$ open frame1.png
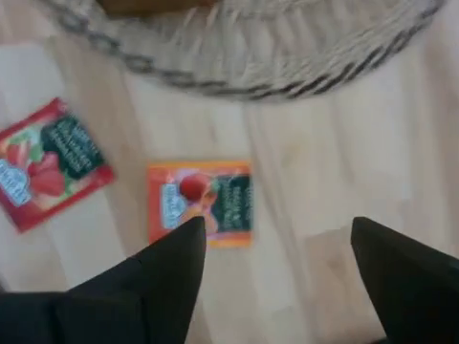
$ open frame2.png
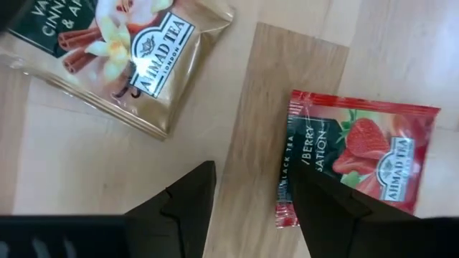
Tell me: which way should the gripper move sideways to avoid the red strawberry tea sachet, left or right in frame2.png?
left
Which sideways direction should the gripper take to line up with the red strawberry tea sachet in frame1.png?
left
